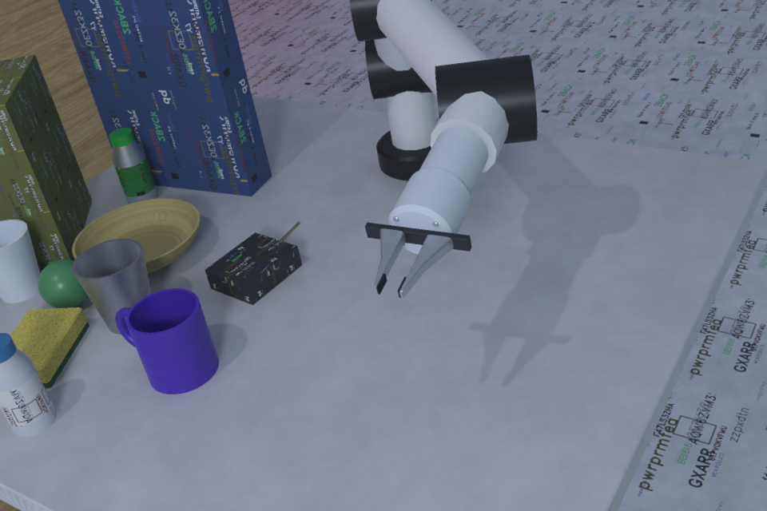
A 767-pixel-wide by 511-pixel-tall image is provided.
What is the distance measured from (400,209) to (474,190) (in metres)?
0.41

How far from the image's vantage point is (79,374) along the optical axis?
2.945ft

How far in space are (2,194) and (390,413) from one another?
0.55 m

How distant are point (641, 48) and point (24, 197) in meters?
2.66

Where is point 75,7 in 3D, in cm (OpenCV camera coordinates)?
(-38.9, -31.3, 109.4)

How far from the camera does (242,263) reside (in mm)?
973

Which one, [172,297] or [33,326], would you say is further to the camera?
[33,326]

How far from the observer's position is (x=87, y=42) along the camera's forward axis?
1.12 meters

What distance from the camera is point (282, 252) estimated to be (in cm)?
98.0

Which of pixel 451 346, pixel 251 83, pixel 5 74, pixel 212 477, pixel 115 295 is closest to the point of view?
pixel 212 477

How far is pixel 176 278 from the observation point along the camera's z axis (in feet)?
3.35

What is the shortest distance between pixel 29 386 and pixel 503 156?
0.65m

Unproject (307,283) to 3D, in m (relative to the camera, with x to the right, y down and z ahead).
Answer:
(-0.086, 0.031, 0.973)

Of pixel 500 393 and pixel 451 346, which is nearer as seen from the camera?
pixel 500 393

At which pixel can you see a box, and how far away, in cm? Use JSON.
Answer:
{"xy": [253, 267], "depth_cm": 96.3}

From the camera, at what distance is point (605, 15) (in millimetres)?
3516

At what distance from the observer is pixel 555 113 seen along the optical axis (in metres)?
2.86

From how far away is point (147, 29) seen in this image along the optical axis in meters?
1.07
